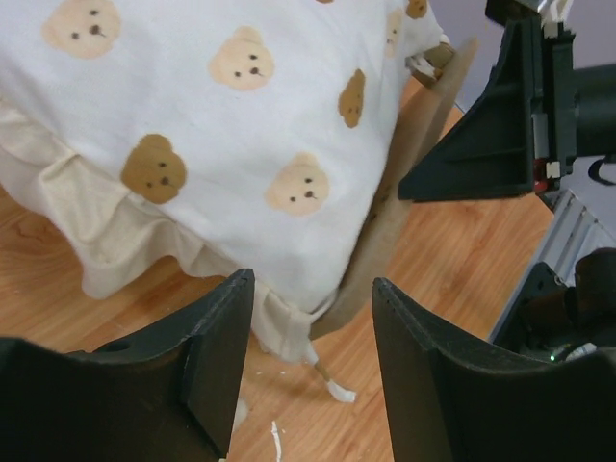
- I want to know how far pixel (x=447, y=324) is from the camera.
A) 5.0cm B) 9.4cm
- B
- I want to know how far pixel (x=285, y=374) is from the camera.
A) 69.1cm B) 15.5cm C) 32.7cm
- C
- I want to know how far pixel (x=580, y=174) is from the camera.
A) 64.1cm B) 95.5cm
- A
